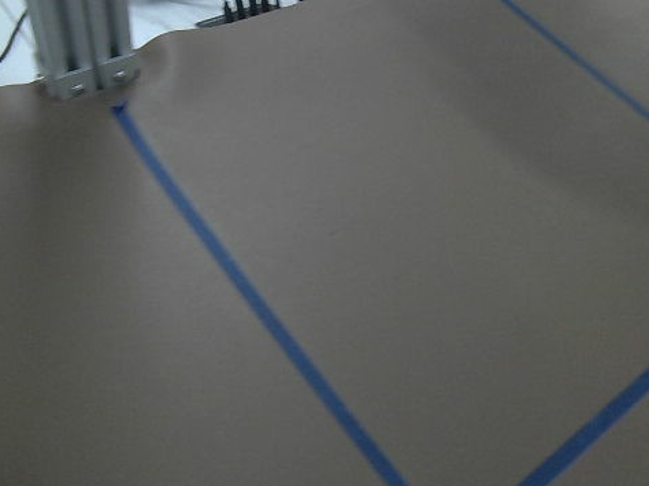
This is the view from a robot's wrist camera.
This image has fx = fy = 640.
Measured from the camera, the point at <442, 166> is 481 mm away.
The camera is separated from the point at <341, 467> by 346 mm.
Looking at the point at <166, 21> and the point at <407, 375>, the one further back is the point at <166, 21>.
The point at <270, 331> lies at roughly 381 mm from the camera.
